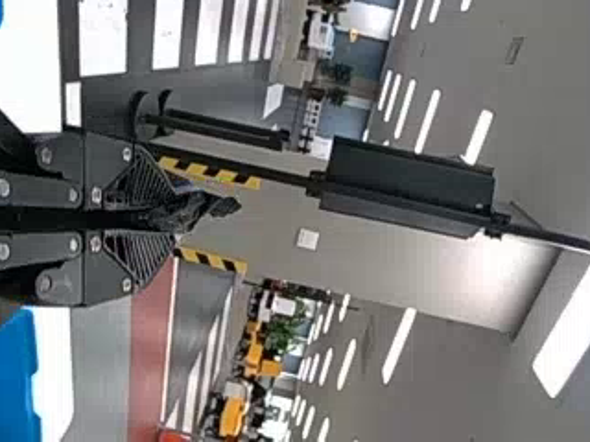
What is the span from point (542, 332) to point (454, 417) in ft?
4.401

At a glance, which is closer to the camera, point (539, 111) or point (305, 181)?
point (305, 181)

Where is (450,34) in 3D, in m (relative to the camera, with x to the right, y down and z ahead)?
(2.528, -3.043, 6.380)

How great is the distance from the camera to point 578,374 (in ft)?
6.626

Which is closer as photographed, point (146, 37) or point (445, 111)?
point (146, 37)

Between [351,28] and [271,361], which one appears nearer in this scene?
[271,361]

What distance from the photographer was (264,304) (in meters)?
9.845

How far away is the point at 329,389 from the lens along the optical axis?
27.346 feet

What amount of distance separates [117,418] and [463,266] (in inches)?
115.21

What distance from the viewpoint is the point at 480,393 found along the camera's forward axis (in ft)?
9.833

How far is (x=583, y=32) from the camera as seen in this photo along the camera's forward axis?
2.720 metres

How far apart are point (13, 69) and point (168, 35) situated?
2.337 m

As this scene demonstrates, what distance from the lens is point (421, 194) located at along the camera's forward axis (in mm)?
1660

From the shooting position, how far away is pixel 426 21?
8309mm

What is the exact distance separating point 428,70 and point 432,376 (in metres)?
5.628

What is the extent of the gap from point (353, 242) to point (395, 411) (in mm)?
3161

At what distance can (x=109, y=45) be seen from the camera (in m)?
1.934

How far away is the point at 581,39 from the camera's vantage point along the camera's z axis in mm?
2729

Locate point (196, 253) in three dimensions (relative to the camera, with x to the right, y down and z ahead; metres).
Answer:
(-0.659, 0.216, 2.686)

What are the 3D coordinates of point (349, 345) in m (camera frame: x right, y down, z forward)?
(1.053, 2.408, 7.699)

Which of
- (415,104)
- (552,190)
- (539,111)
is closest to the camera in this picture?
(552,190)

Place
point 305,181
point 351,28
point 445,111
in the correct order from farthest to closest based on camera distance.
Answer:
point 351,28
point 445,111
point 305,181

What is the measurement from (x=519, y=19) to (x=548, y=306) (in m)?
2.983
